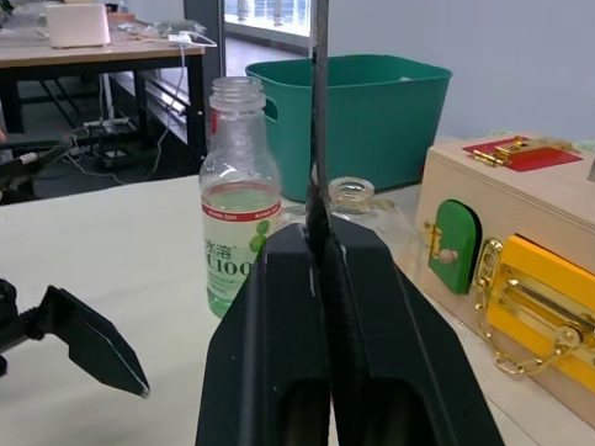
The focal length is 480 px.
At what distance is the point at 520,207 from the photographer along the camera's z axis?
348mm

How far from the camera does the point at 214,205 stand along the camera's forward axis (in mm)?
363

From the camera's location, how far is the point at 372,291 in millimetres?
70

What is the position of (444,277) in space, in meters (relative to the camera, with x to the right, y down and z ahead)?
(0.123, 0.046, 0.420)

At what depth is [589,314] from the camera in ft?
1.01

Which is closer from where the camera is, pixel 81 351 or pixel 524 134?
pixel 81 351

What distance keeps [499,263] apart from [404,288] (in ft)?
1.03

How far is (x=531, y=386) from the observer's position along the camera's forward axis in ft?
1.17

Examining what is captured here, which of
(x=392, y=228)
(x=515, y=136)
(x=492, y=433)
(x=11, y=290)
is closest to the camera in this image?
(x=492, y=433)

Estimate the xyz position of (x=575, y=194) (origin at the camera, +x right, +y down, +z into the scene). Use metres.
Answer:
(0.189, -0.020, 0.340)

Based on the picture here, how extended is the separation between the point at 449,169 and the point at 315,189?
0.35 metres

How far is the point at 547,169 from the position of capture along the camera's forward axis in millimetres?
380

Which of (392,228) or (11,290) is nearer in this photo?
(11,290)

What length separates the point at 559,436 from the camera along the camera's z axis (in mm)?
321

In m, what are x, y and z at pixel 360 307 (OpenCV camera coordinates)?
(0.008, 0.011, 0.067)

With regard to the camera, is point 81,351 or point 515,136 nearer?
point 81,351

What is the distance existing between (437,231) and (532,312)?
10.6cm

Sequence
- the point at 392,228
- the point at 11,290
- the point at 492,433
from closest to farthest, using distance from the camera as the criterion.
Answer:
1. the point at 492,433
2. the point at 11,290
3. the point at 392,228

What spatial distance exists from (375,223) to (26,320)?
22.0cm

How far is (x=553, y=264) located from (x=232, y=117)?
234 mm

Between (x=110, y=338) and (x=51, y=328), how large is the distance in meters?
0.04

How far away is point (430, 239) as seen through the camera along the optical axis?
0.43 metres

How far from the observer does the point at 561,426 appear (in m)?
0.33
